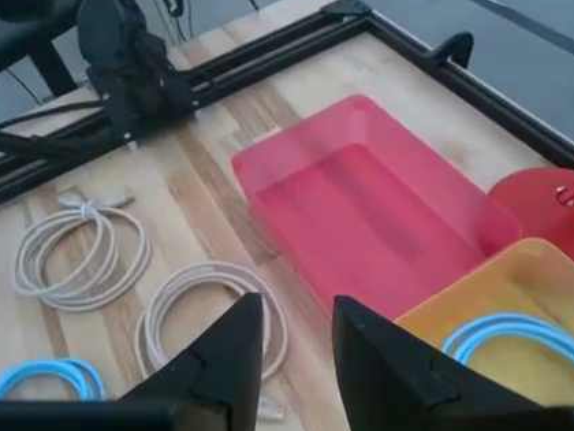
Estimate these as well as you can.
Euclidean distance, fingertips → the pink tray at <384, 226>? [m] Close to 0.414 m.
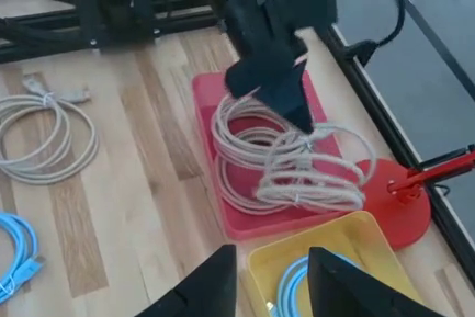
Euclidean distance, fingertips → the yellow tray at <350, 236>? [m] Close to 0.445 m.
